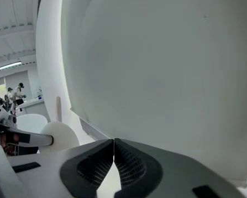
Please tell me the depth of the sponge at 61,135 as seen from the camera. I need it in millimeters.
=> 164mm
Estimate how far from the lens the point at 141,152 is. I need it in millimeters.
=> 72mm
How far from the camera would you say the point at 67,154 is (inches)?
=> 2.2in
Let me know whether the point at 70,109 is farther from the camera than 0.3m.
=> yep
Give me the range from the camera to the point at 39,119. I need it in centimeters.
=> 60.6cm
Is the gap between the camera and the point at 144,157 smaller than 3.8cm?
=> nope
